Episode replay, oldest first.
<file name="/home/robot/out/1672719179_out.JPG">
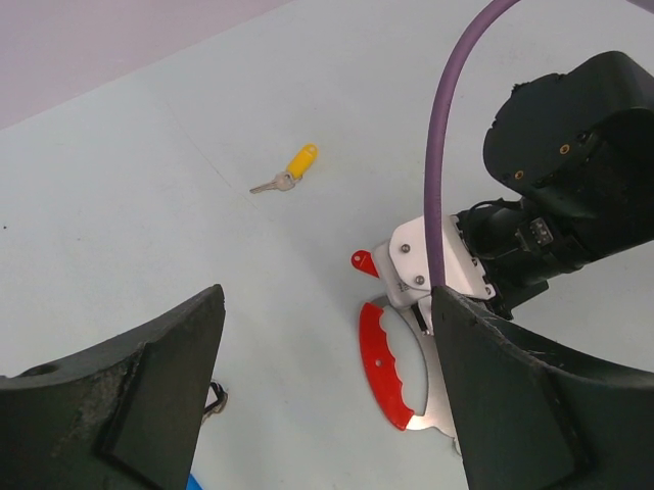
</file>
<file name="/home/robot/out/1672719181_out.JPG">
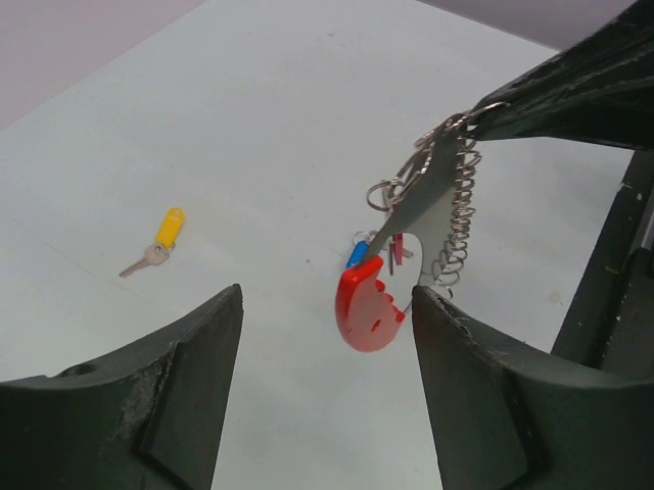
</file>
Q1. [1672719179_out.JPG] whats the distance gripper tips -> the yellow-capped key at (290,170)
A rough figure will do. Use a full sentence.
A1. The straight-line distance between the gripper tips and the yellow-capped key at (290,170) is 342 mm.

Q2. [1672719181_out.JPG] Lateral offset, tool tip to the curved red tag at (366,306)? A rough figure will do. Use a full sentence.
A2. I need to move sideways to line up with the curved red tag at (366,306), and the move is 16 mm right.

